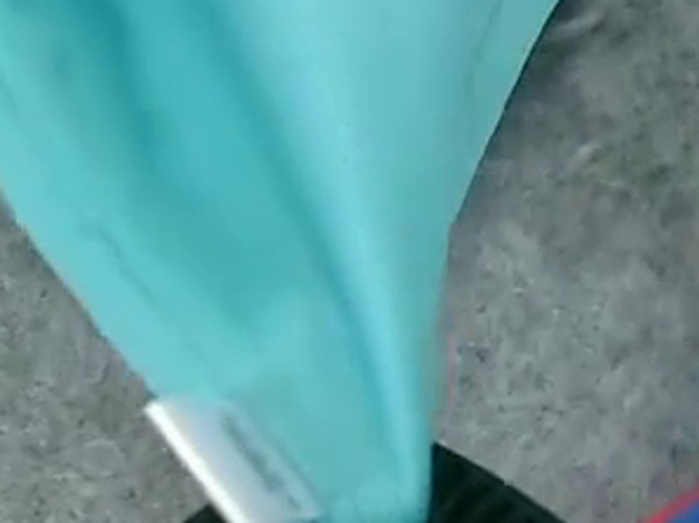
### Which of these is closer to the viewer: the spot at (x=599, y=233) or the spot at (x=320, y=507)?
The spot at (x=320, y=507).

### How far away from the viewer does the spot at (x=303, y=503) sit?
About 118 millimetres.

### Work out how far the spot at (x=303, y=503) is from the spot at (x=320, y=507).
About 2 millimetres.

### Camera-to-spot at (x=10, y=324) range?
About 259 millimetres.

